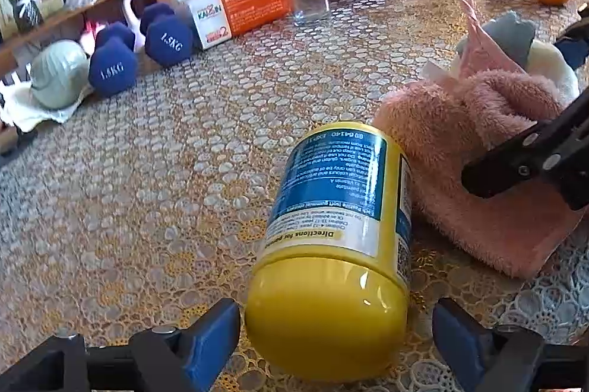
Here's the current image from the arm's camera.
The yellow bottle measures 2.1 inches across.
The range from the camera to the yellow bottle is 5.7 inches.
